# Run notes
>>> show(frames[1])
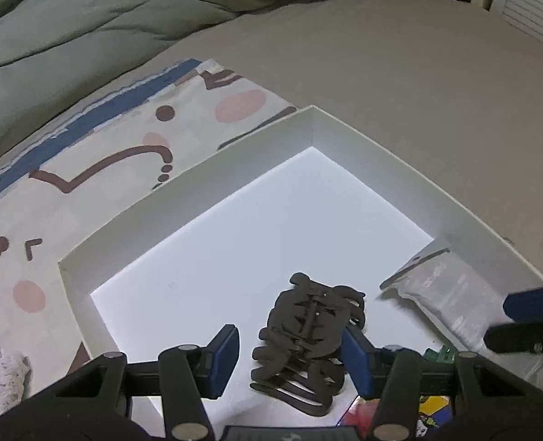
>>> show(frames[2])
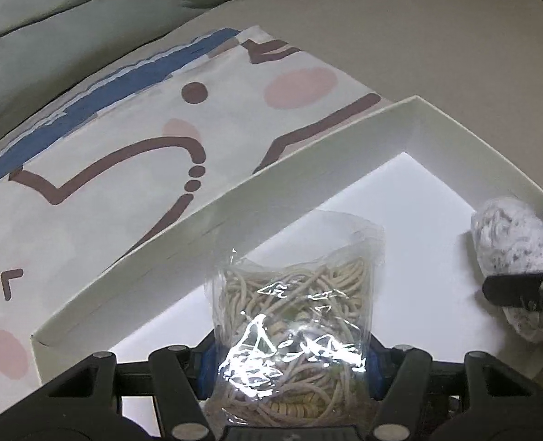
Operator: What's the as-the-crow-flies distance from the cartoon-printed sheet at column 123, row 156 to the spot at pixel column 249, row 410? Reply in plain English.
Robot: From the cartoon-printed sheet at column 123, row 156 to the spot at pixel column 249, row 410 it is 21.8 cm.
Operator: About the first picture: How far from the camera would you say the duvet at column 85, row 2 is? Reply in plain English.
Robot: The duvet at column 85, row 2 appears at a camera distance of 44.6 cm.
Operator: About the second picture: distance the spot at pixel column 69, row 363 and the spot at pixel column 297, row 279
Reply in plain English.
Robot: The distance separating the spot at pixel column 69, row 363 and the spot at pixel column 297, row 279 is roughly 13.1 cm.
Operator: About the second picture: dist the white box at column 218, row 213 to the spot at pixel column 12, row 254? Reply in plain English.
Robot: The distance from the white box at column 218, row 213 to the spot at pixel column 12, row 254 is 17.7 cm.
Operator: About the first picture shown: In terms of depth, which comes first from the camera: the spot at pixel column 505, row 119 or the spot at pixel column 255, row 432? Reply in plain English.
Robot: Of the spot at pixel column 505, row 119 and the spot at pixel column 255, row 432, the one in front from the camera's view is the spot at pixel column 255, row 432.
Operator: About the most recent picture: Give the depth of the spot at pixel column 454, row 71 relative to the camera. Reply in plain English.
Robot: The estimated depth of the spot at pixel column 454, row 71 from the camera is 34.3 cm.
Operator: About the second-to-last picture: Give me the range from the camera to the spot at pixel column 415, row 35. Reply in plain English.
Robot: Along the camera's viewing axis, the spot at pixel column 415, row 35 is 59.7 cm out.
